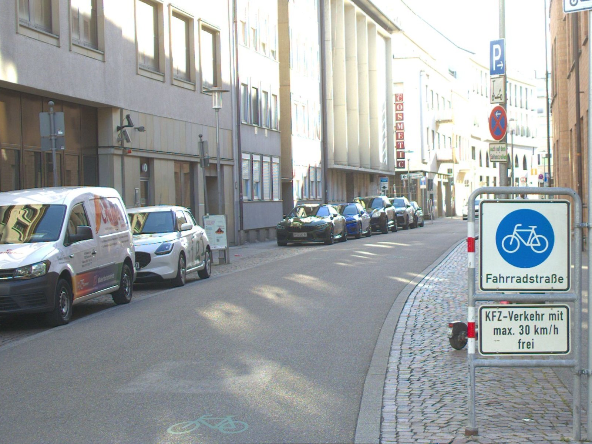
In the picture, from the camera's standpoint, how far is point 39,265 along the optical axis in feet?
52.0

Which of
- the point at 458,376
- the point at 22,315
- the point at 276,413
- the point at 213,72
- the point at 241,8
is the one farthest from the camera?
the point at 241,8

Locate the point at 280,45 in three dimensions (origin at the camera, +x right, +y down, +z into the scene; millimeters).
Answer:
(-582, -6725, 48538)

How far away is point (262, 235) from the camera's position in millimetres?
45211

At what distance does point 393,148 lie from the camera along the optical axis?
7735 centimetres

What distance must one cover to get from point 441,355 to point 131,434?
470 centimetres

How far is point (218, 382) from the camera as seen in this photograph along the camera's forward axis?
35.2 feet

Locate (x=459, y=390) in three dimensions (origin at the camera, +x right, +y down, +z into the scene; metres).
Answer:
(1.34, 1.37, 10.39)

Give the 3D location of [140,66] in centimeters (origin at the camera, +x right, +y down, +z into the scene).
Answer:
(-398, -397, 3256)

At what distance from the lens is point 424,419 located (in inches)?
352

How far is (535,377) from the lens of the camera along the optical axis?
11.1m

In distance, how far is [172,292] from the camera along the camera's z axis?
2150 cm

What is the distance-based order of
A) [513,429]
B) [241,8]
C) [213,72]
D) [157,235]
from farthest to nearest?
1. [241,8]
2. [213,72]
3. [157,235]
4. [513,429]

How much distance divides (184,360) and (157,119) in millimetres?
22071

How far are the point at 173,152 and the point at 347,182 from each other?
29186 millimetres

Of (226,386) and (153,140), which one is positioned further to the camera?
(153,140)

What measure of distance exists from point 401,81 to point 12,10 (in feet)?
187

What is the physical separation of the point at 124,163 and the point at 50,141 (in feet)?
13.0

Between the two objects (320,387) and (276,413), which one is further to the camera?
(320,387)

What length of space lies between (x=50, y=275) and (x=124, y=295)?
3.13 metres

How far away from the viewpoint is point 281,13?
159ft

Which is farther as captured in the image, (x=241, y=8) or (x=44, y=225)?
(x=241, y=8)

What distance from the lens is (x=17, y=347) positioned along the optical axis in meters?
14.1
